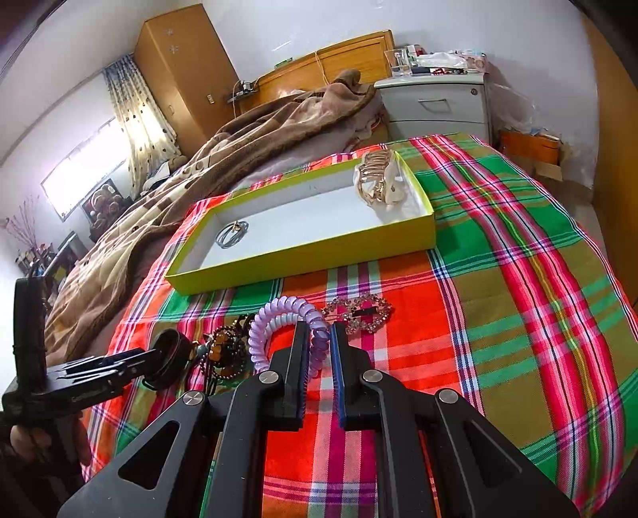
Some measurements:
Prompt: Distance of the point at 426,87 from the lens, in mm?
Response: 589

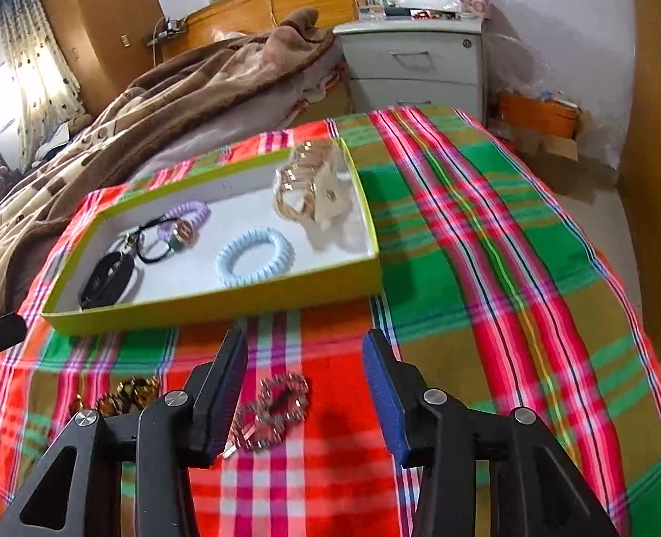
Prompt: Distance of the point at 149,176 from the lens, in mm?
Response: 371

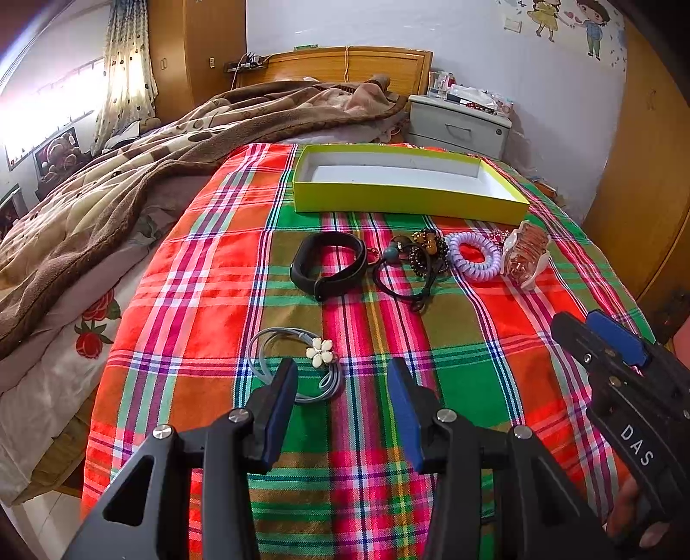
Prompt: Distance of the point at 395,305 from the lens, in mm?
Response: 182

